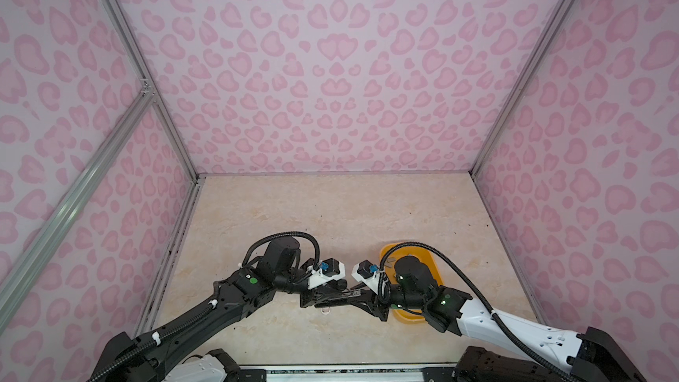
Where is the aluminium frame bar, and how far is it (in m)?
(80, 188), 0.660 m
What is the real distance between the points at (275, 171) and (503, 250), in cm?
91.8
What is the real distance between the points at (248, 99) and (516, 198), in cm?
99.7
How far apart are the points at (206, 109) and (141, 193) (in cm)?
35.7
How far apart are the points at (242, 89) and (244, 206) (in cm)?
42.4
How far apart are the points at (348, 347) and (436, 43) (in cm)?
92.2
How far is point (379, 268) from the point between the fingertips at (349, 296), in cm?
15.4
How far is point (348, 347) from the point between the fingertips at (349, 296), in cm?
16.1
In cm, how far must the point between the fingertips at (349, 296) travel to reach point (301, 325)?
18.6
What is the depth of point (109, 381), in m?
0.429
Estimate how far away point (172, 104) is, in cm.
101.5
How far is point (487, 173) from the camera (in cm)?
120.3
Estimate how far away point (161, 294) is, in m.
0.928
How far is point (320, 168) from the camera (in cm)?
125.0
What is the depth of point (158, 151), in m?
1.027
